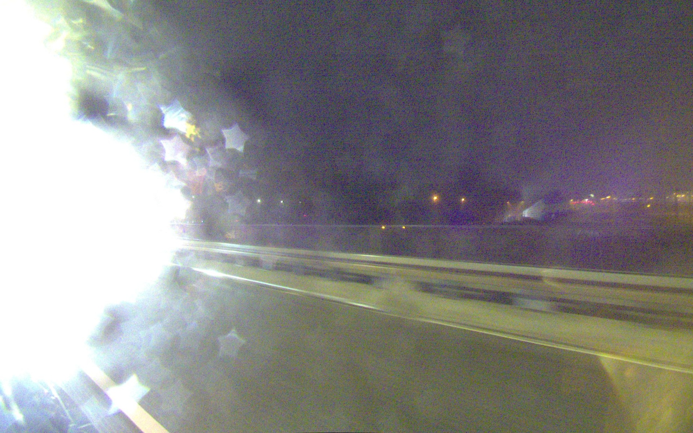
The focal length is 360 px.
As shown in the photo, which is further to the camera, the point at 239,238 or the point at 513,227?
the point at 239,238

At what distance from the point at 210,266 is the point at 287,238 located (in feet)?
10.6

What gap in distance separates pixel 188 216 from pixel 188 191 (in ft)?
49.4

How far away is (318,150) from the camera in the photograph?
2484mm

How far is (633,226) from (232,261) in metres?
10.5

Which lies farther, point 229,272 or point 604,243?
point 229,272

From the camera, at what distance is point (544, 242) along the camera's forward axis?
7.52m

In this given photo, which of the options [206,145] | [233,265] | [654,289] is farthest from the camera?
[233,265]

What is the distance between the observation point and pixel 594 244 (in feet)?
22.7

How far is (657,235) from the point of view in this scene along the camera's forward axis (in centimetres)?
626

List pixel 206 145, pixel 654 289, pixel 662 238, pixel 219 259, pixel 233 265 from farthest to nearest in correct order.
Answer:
pixel 219 259 > pixel 233 265 > pixel 662 238 > pixel 654 289 > pixel 206 145

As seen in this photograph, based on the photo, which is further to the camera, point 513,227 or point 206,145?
point 513,227

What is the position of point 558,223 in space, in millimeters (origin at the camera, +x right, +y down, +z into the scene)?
(4388, 151, 7264)

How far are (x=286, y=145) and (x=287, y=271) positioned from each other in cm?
744

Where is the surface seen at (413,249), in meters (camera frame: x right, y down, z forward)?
(1.94, 0.88, 9.67)

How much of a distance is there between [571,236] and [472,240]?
2054 mm

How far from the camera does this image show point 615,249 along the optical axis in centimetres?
671

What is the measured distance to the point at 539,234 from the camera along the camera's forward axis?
757cm

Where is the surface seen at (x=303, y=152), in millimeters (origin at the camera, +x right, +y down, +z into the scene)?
(-267, -426, 2520)

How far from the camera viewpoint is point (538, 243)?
24.8ft

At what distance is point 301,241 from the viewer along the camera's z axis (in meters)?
12.8

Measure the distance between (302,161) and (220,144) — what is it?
79 cm

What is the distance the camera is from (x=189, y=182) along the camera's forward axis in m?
78.5
